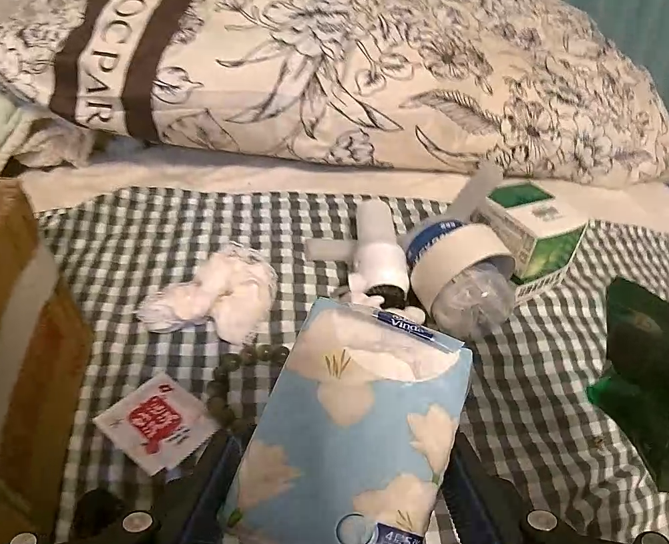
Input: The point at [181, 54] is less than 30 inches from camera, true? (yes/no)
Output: yes
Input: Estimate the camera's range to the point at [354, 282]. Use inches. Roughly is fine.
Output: 12
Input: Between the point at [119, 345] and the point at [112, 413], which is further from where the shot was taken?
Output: point at [119, 345]
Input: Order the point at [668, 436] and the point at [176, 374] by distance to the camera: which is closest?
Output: point at [668, 436]
